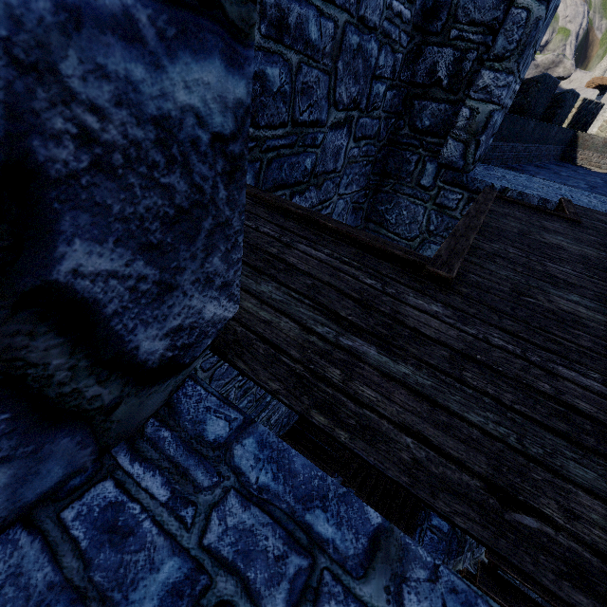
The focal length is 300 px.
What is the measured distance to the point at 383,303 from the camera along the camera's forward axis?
1.61 m

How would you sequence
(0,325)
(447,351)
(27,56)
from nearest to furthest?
(27,56)
(0,325)
(447,351)

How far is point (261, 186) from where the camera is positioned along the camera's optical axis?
3357 mm

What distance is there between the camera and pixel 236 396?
5398 millimetres

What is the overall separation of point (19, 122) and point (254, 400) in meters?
6.31

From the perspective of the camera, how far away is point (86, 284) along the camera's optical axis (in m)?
0.55

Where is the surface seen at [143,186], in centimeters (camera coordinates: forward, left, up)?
(56, 29, 22)

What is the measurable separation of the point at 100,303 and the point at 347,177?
5126 millimetres

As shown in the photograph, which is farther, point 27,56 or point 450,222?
point 450,222

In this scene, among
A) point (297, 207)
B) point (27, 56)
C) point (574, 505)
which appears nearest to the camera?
point (27, 56)

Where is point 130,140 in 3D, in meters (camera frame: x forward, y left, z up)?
(0.50, 0.29, 0.27)

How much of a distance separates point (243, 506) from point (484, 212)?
11.4 feet

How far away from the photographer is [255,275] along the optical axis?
62.6 inches

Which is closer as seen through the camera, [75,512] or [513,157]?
[75,512]

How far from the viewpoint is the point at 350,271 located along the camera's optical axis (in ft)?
5.95

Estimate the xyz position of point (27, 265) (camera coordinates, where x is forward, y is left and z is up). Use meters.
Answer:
(0.46, 0.42, 0.06)

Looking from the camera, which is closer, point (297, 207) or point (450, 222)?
point (297, 207)

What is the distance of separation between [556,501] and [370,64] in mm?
4970

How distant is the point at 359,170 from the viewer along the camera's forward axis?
5.40m

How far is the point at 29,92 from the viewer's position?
15.0 inches

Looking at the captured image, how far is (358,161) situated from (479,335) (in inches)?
177

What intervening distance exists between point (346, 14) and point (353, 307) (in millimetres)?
3560

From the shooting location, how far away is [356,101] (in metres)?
4.22
